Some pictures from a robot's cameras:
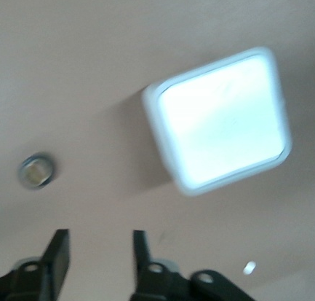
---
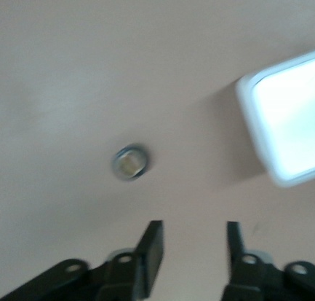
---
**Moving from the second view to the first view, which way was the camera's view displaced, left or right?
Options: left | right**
right

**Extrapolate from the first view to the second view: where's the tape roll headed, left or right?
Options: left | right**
right

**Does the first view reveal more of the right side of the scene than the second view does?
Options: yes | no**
yes

